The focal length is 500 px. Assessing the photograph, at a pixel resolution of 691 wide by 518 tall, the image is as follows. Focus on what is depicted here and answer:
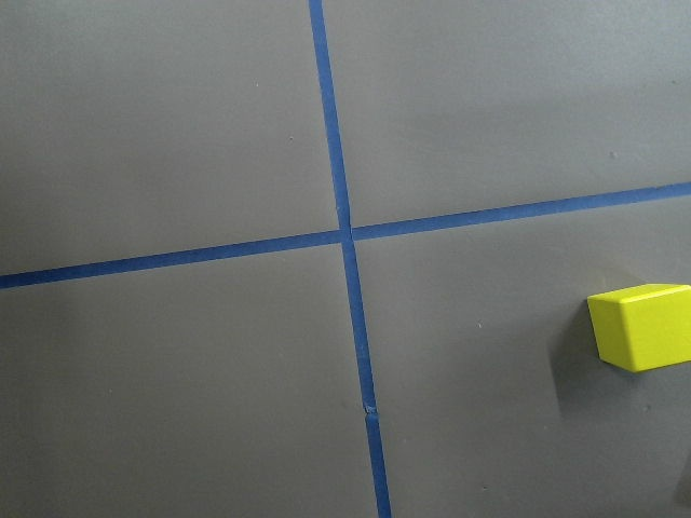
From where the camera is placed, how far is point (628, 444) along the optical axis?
37.5 centimetres

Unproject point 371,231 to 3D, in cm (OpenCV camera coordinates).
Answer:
(2.0, -2.3, 38.0)

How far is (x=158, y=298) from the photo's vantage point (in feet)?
1.252

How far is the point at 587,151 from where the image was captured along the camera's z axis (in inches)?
14.85

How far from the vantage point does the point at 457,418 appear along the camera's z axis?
37.7cm

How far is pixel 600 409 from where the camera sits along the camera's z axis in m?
0.375

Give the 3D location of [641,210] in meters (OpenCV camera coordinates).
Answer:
(0.222, -0.038, 0.376)

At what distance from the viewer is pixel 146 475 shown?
0.380 metres

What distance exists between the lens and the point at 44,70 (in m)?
0.384

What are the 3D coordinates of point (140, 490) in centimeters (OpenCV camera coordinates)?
(-15.6, 17.4, 38.0)

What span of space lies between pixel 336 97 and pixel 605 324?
255mm

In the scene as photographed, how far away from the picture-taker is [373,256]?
380 millimetres

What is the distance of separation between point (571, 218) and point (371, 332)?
17.3 centimetres

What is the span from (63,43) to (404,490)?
1.407 feet

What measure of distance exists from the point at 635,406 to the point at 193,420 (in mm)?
332

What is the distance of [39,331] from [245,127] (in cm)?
22.2

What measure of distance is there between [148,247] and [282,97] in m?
0.153

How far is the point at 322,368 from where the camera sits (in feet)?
1.244
